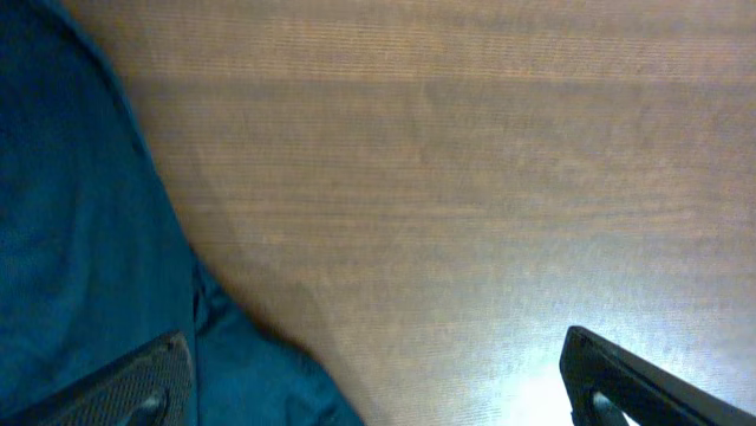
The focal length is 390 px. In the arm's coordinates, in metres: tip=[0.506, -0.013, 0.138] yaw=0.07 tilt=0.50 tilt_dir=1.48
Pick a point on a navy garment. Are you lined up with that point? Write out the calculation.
Navy garment: pixel (109, 284)
Spot straight below the gripper: (355, 275)
Error right in the picture ≈ -0.132 m
Error up in the picture ≈ -0.002 m
Picture right, in the arm's axes = (cos(yaw), sin(yaw)) = (cos(0.07), sin(0.07)) = (0.998, 0.070)
Picture up, in the arm's axes = (-sin(yaw), cos(yaw)) = (-0.070, 0.998)
Move = error right × picture right + error up × picture up = -0.132 × (0.998, 0.070) + (-0.002) × (-0.070, 0.998) = (-0.132, -0.011) m
New position = tip + move = (0.506, -0.013) + (-0.132, -0.011) = (0.374, -0.024) m
Length of the move = √((-0.132)² + (-0.011)²) = 0.132 m
Lined up (within 0.02 m)? 0.132 ≥ 0.02, so no
